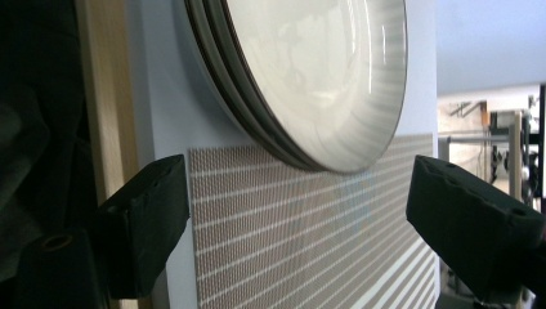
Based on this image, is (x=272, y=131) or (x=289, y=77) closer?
(x=272, y=131)

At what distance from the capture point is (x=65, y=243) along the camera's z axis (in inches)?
2.25

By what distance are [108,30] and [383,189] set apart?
284 mm

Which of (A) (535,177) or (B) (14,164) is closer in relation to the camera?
(B) (14,164)

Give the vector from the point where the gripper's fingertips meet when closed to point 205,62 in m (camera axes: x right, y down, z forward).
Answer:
(-0.033, -0.040, -0.010)

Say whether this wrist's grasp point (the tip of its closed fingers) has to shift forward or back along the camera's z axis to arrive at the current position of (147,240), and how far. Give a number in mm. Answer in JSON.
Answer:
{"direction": "back", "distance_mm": 44}

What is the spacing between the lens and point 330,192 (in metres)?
0.23

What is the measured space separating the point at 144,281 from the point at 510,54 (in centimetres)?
206.8

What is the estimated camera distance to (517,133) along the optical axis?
1.35 m

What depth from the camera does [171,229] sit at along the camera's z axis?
81mm

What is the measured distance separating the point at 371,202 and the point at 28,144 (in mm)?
276

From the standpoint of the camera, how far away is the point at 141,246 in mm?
66

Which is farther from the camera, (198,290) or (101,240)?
(198,290)

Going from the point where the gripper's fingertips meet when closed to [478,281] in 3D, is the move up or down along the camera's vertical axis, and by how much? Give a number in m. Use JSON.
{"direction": "down", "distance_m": 0.024}

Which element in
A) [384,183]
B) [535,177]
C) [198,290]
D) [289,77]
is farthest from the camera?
[535,177]

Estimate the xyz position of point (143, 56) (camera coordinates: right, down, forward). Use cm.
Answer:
(-5.4, -4.1, 11.8)

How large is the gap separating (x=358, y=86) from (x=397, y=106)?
32 millimetres

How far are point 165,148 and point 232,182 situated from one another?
42 millimetres

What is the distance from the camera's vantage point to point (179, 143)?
0.13 meters

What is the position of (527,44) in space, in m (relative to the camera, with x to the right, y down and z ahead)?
(1.356, -0.582, 1.480)

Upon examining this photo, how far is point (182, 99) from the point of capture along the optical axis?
0.425 feet

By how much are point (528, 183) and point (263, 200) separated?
1896mm

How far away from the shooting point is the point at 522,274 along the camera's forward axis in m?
0.06

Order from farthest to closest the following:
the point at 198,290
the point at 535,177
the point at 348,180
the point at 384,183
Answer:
the point at 535,177 → the point at 384,183 → the point at 348,180 → the point at 198,290

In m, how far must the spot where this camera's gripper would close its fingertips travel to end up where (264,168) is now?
0.06

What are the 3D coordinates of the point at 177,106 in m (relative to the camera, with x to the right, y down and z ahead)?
(-0.043, -0.022, 0.127)

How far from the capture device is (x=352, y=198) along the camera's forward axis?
25.3cm
